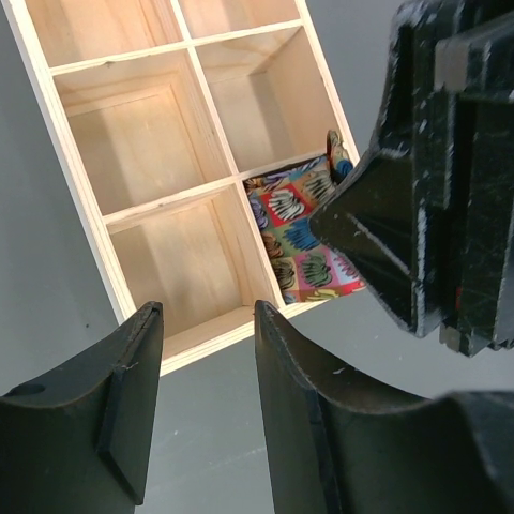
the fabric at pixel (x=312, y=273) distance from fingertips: 3.2 inches
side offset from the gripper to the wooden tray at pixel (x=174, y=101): 0.8 inches left
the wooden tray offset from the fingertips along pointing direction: 6.2 inches
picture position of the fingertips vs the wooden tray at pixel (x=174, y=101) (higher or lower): lower
